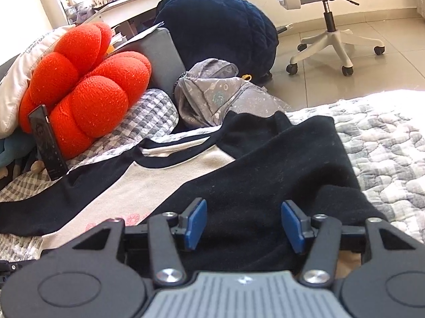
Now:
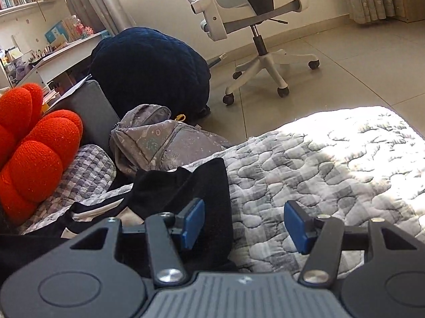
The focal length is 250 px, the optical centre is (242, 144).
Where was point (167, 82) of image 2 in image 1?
[236, 42]
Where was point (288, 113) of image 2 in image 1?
[350, 92]
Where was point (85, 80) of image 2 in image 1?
[156, 27]
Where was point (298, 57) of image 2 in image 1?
[365, 40]
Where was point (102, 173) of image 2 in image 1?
[165, 118]
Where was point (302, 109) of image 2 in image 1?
[364, 91]
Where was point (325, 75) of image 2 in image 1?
[389, 62]
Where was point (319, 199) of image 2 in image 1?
[409, 161]
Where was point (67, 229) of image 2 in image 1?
[135, 163]
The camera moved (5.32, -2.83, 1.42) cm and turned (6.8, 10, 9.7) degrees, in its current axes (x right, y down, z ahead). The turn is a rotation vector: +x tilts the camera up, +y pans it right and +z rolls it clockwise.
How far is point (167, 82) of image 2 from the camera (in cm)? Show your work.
Match in image 1: (236, 42)
Lens distortion: too large to triangulate
Depth by eye ≈ 99.2 cm
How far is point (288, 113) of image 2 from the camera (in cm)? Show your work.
Match in image 1: (350, 92)
Lens distortion: too large to triangulate
Depth by eye ≈ 107.9 cm
